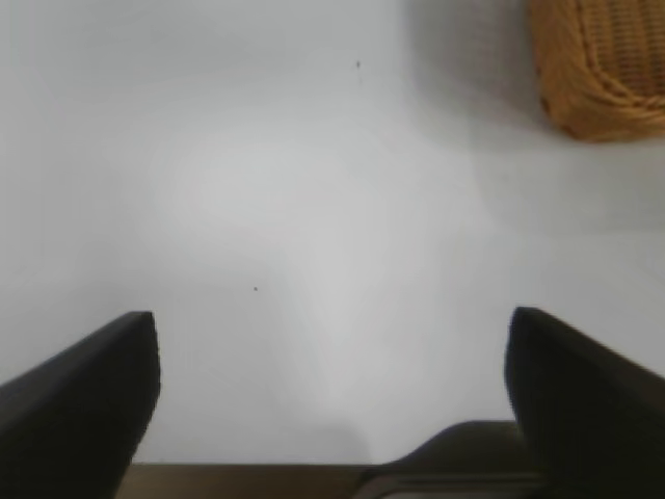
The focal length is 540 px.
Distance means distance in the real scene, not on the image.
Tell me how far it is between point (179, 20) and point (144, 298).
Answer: 19.3 centimeters.
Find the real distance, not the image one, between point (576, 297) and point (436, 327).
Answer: 9.3 centimeters.
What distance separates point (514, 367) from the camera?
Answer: 12.0 centimeters.
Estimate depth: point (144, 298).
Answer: 31.9 centimeters.
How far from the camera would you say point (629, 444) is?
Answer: 7.9 centimeters.
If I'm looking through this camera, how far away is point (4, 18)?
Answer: 36.3 centimeters.
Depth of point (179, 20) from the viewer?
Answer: 37.1 centimeters.
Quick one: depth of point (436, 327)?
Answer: 32.5 centimeters.
